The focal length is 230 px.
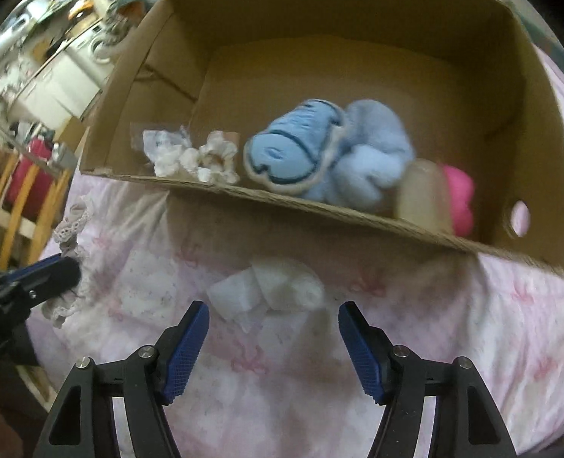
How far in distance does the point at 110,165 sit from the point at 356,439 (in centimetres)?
24.0

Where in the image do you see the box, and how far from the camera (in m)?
[315,206], 0.071 m

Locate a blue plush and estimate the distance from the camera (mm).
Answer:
(315,149), 115 mm

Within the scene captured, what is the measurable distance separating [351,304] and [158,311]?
137mm

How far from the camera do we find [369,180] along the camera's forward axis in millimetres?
115

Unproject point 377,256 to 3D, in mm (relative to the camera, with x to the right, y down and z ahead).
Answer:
(60, 17, 138)

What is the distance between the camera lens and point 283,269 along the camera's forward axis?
0.122 meters

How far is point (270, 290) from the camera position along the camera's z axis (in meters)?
0.120

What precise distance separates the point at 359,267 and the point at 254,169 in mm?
84

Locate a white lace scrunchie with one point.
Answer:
(213, 161)

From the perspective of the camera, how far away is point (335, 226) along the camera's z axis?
0.151 metres

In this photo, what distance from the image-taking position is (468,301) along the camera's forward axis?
0.109 m

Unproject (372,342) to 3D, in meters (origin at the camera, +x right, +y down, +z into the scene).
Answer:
(0.035, 0.043, 0.078)

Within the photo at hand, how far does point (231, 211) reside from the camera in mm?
169

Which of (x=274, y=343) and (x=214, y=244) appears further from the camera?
(x=214, y=244)

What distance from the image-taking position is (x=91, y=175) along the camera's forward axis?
4.31 inches

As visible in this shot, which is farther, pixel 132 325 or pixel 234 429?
pixel 132 325

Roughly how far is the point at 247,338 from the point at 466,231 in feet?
0.520

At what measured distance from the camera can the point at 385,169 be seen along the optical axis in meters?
0.113

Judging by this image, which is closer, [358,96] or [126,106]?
[126,106]
